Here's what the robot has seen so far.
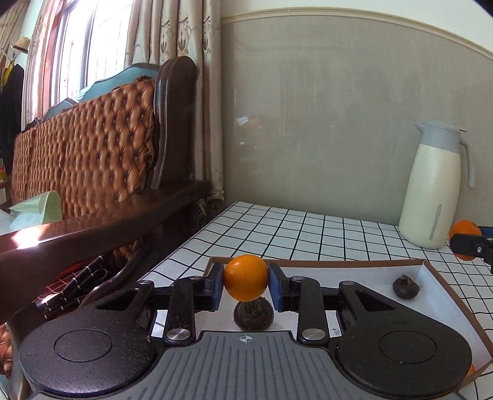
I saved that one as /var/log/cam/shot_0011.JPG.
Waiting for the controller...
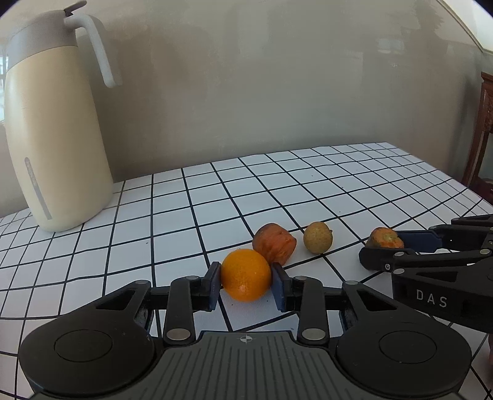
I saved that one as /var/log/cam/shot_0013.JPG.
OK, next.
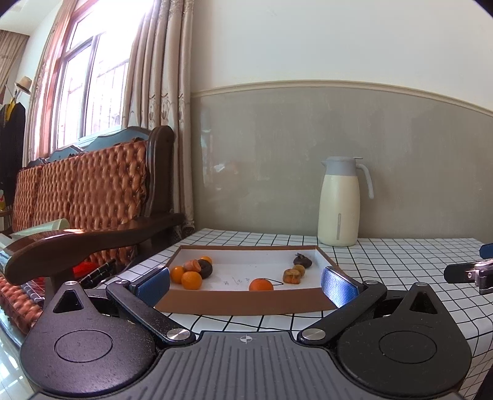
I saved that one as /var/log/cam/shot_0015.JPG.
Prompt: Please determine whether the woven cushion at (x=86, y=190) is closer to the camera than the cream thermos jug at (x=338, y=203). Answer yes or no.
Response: No.

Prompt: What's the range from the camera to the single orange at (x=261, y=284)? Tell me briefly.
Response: Approximately 15.1 inches.

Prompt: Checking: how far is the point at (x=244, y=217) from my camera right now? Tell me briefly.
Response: Depth: 34.7 inches.

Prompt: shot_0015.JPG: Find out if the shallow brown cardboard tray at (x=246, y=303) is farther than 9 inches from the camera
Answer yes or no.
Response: Yes.

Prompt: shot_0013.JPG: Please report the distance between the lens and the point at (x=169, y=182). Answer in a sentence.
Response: It's roughly 12.3 inches from the lens.

